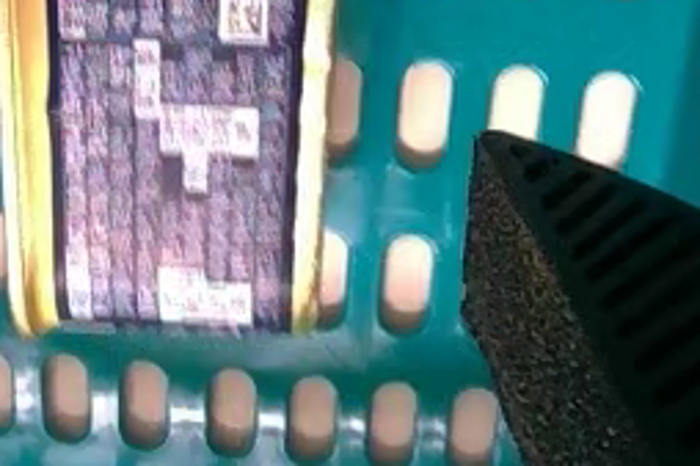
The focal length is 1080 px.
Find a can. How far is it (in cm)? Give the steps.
Location: (186, 37)
Edge pixels: (1, 42), (329, 42)
Apparent span = 329 - 1 = 328 px
Real span ≈ 4.9 cm
Depth = focal length * real span / apparent span = 1080 * 4.9 / 328 = 16.1 cm
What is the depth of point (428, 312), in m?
0.233
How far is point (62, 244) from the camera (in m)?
0.174
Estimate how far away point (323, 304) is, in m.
0.234
